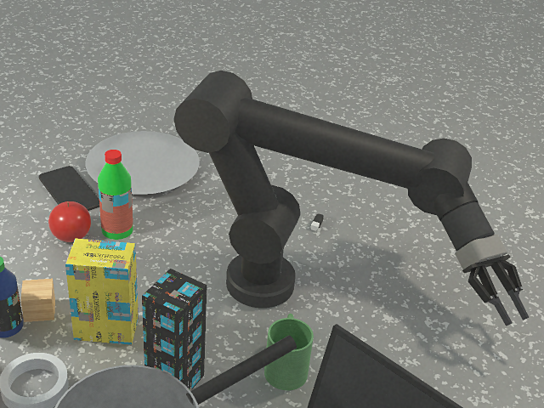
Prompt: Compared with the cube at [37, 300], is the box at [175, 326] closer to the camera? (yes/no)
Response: yes

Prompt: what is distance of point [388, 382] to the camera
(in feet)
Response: 3.4 feet

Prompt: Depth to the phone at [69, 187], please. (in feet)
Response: 5.3 feet

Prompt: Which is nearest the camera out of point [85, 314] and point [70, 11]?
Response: point [85, 314]

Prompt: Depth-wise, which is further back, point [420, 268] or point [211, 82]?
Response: point [420, 268]

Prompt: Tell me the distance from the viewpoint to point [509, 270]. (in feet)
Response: 4.4 feet

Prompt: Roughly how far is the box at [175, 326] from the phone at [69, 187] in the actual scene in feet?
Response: 2.0 feet

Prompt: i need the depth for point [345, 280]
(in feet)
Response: 4.8 feet

